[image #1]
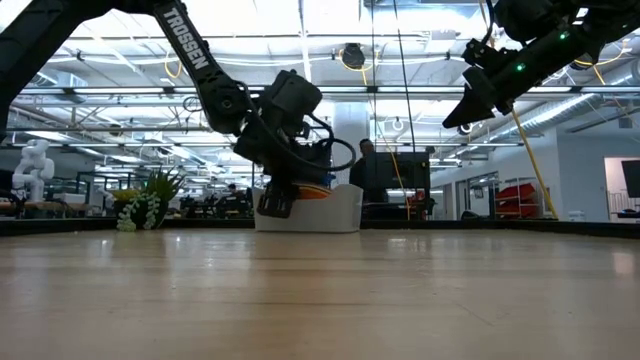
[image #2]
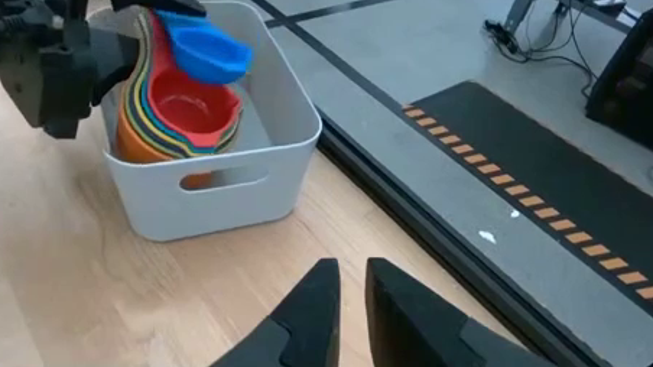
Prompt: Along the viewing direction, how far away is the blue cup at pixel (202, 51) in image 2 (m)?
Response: 0.31 metres

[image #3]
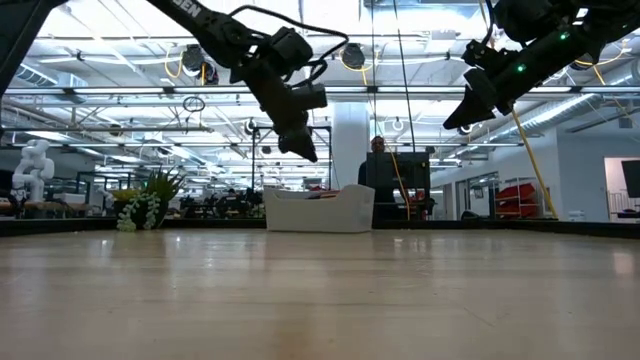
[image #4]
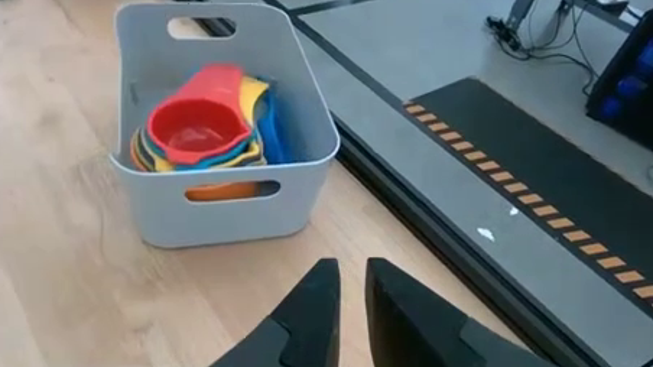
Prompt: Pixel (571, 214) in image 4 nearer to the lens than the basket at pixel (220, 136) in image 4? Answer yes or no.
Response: No

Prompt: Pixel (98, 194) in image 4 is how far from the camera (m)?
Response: 0.33 metres

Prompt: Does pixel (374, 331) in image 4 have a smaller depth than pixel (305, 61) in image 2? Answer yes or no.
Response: Yes

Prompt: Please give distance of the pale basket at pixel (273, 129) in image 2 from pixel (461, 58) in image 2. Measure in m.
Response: 2.07 metres

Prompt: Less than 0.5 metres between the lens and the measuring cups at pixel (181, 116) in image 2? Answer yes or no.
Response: Yes

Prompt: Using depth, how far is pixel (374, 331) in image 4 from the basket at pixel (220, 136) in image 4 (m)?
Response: 0.24 metres

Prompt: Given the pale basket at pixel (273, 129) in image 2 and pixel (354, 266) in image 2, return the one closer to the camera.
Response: Pixel (354, 266) in image 2

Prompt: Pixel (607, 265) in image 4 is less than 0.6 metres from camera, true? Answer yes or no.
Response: No

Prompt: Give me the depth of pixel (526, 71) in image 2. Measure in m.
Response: 2.28 metres

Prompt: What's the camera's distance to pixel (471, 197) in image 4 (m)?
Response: 1.60 metres

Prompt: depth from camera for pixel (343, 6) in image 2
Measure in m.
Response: 2.47 metres

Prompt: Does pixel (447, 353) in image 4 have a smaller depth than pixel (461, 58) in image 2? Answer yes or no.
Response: Yes

